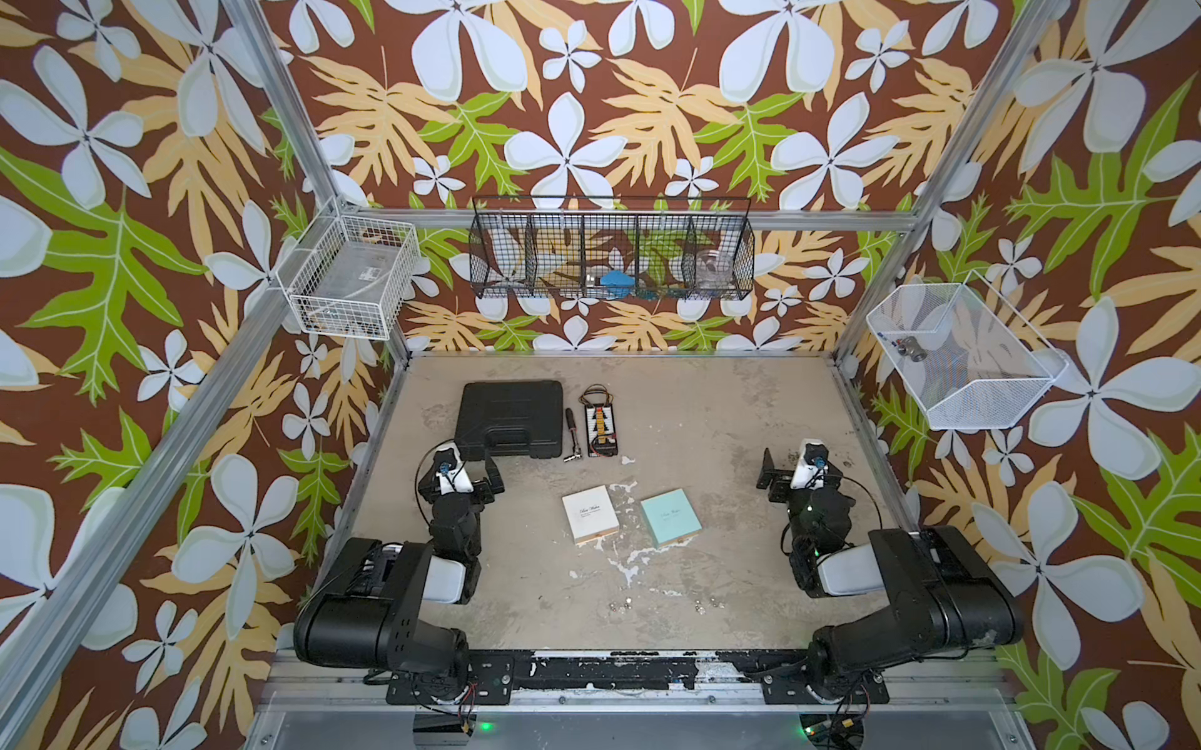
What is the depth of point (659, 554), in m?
0.894
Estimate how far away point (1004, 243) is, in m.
0.760
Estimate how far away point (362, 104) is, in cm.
80.1
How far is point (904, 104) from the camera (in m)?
0.806
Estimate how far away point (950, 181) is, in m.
0.872
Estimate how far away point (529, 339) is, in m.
1.241
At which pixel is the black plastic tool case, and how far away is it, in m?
(496, 417), 1.035 m
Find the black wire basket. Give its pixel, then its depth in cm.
(530, 247), 98.4 cm
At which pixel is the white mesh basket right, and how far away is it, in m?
(969, 360), 0.833 m
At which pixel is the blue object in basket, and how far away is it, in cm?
(619, 283), 96.5 cm
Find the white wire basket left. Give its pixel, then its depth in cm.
(348, 275), 86.1 cm
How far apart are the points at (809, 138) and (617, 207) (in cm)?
37.3
